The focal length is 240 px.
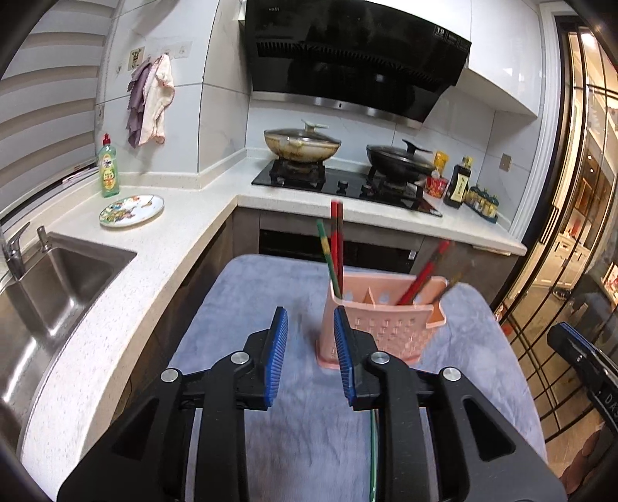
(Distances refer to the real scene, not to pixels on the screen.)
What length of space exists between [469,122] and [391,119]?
54.7cm

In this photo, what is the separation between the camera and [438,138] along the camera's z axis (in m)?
1.114

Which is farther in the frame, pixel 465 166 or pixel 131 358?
pixel 465 166

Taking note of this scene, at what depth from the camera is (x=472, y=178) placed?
122.0cm

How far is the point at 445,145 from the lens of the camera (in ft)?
3.716

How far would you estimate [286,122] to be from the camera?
3.657ft

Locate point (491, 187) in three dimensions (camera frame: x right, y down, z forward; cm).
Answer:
(109.1, -37.5, 108.0)

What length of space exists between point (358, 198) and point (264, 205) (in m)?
0.334

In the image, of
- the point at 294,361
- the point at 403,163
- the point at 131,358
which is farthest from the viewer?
the point at 403,163

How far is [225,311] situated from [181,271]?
0.115 meters

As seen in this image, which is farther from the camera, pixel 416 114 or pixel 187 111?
pixel 416 114

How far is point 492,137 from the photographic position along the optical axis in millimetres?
1031

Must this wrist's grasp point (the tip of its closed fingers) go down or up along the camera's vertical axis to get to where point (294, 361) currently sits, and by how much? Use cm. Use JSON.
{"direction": "down", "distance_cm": 14.0}

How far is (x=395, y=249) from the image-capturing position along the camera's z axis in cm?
83.8

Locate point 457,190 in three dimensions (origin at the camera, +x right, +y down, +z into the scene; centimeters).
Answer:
(72.8, -29.6, 98.6)

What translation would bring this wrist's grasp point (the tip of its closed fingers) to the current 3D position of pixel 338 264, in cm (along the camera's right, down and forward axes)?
(3.7, -1.6, 17.5)

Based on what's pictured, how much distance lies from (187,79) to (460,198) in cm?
126.7

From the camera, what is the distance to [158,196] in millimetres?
583

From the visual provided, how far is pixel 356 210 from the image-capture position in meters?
0.749

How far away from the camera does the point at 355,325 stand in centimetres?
28.8

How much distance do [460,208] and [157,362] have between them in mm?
1364

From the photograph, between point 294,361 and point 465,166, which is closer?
point 294,361

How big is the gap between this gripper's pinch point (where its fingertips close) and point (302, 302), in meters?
0.336

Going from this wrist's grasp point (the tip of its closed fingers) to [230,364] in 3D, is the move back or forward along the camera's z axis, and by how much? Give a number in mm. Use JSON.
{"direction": "back", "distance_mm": 56}

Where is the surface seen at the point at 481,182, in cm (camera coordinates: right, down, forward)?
(109.7, -43.7, 118.3)

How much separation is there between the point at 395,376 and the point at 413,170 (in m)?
0.931

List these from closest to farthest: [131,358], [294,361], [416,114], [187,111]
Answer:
1. [131,358]
2. [294,361]
3. [187,111]
4. [416,114]
